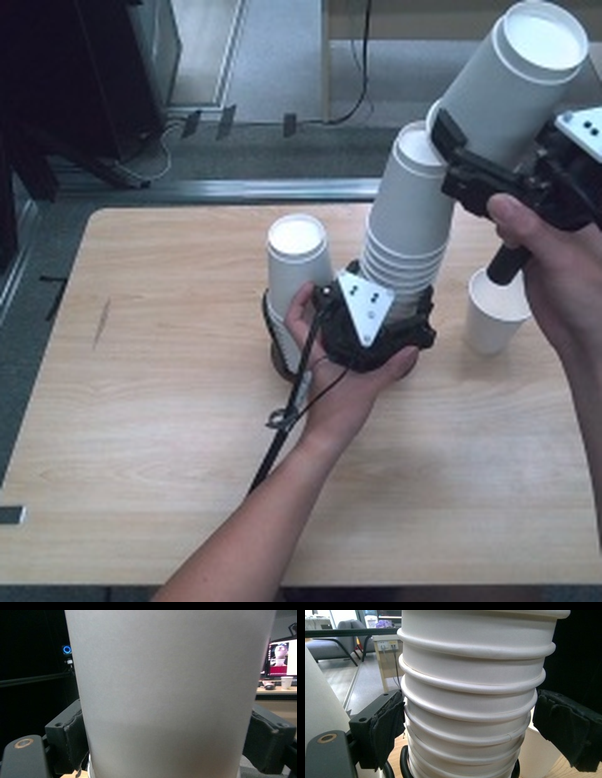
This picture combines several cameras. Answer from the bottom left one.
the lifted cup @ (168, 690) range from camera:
4.3 cm
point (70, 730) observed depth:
6.4 cm
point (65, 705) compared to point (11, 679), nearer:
point (11, 679)
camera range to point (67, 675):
129.1 cm
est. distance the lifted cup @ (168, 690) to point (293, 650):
196.2 cm
